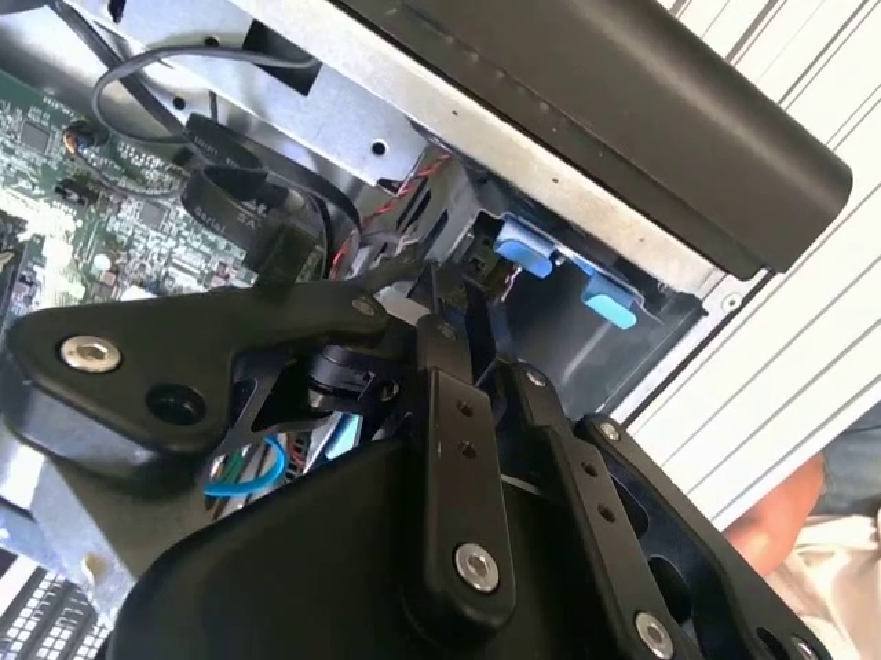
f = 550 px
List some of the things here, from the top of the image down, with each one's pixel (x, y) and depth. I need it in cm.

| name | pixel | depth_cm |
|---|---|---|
| black cable | [79, 25] | 23.5 |
| black cable | [108, 182] | 26.6 |
| black cable | [328, 237] | 27.1 |
| green circuit board | [83, 242] | 28.1 |
| blue cable | [220, 490] | 24.7 |

